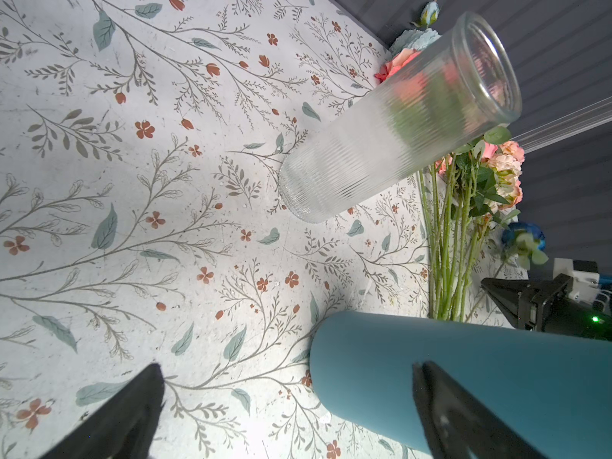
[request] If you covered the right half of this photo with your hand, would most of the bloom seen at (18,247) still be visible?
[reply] Yes
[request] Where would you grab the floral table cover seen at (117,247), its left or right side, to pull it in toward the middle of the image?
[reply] Right
